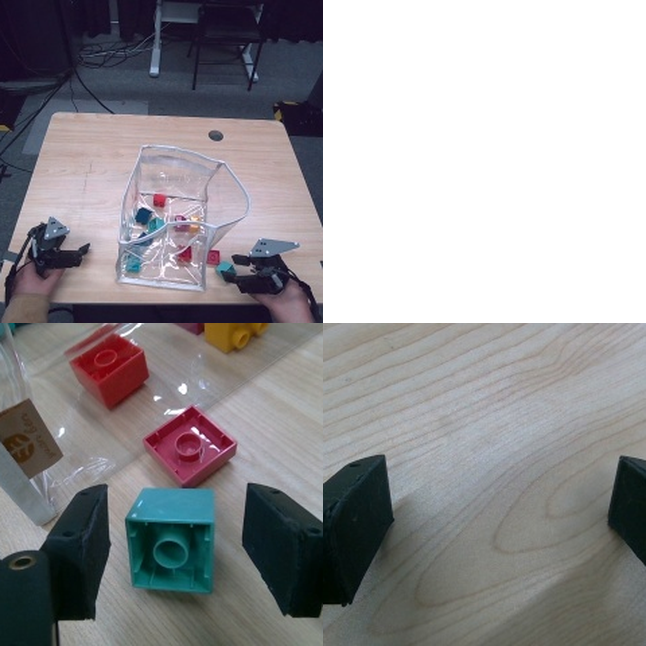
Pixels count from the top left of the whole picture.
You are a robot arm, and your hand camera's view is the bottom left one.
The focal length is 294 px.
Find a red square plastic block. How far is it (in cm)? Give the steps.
Position in the image: (109, 367)
Edges: (95, 345), (131, 393)
Apparent size = sqrt((131 - 95)**2 + (393 - 345)**2) = 60 px
Actual size ~ 3.4 cm
Distance from the camera = focal length * actual size / apparent size = 294 * 3.4 / 60 = 16.7 cm
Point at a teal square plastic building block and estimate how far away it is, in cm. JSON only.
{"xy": [172, 539], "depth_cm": 10.5}
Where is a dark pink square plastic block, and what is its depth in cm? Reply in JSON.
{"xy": [190, 445], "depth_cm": 14.0}
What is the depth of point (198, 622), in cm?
11.4
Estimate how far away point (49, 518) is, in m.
0.141
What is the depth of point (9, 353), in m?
0.210
